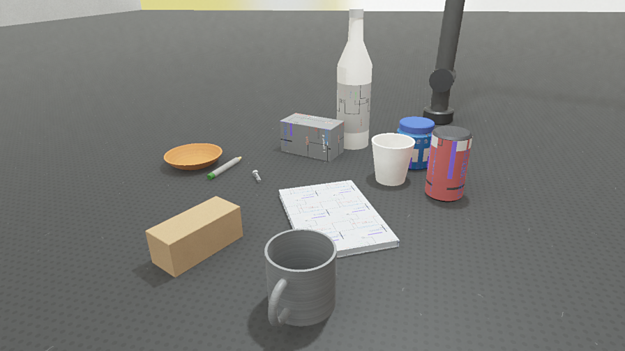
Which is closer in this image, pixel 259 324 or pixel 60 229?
pixel 259 324

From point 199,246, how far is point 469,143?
456 millimetres

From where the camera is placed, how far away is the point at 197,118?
1.180 meters

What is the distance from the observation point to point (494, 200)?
0.725m

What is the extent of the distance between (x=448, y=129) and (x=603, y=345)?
0.378 metres

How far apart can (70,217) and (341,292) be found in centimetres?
48.4

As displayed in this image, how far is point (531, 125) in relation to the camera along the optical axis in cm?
108.8

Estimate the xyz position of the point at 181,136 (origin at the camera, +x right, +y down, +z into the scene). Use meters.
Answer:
(-0.335, -0.101, 1.046)

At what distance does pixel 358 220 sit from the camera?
0.651 meters

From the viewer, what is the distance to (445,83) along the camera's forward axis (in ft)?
3.442

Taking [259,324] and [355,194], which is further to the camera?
[355,194]

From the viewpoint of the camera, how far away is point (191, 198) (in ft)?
2.450

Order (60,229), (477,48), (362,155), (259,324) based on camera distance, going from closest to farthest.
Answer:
1. (259,324)
2. (60,229)
3. (362,155)
4. (477,48)

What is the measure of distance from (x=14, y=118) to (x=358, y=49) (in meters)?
1.026

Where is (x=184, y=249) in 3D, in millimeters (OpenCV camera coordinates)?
(-171, 99, 549)

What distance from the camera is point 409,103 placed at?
1.287 meters

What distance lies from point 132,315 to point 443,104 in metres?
0.894

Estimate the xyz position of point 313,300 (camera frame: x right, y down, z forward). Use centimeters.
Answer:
(0.1, 14.0, 45.7)

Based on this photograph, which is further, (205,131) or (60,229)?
(205,131)

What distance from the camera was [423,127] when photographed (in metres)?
0.801

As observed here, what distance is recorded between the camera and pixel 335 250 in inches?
18.50

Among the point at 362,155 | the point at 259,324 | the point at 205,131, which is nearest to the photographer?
the point at 259,324

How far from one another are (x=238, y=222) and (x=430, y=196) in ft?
1.128
